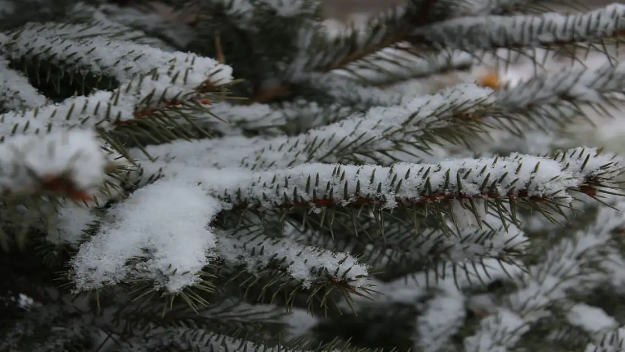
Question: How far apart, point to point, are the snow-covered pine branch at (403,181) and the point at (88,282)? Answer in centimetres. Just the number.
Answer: 12.3

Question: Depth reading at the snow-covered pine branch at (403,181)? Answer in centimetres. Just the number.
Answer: 27.9

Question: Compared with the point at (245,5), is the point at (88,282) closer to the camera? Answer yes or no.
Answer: yes

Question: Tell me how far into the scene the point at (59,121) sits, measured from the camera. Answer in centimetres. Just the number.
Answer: 25.6

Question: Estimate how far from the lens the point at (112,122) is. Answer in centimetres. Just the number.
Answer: 26.1

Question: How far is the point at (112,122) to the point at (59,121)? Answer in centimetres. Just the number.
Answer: 1.8

